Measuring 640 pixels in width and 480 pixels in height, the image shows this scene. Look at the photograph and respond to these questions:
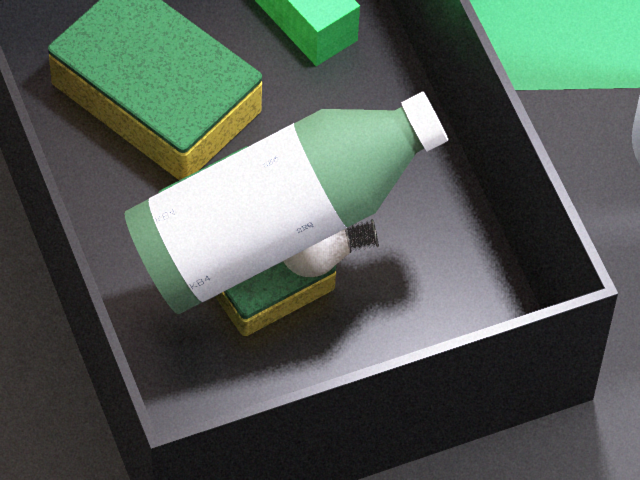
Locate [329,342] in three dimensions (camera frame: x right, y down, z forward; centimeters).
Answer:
(0.5, 5.8, 159.5)

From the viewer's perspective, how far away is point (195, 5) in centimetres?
171.3

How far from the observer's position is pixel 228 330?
1.597 metres

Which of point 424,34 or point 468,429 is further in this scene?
point 424,34

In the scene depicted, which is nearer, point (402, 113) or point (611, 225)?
point (402, 113)

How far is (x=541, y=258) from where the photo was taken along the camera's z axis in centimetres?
157.8

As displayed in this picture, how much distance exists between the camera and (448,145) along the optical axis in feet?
5.463

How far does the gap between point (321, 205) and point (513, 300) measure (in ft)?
0.524

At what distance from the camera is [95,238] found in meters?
1.626

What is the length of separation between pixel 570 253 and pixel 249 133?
0.239 meters

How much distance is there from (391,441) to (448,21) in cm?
25.1

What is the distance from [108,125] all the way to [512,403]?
0.991ft

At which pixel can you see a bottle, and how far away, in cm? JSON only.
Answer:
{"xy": [276, 198], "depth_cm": 150.7}

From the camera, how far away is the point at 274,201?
150.7cm

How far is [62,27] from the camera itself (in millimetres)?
1702

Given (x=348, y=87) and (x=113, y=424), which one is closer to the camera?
(x=113, y=424)

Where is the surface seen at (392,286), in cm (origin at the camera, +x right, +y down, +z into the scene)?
(4.2, 2.7, 161.5)

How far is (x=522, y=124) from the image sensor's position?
153.4cm
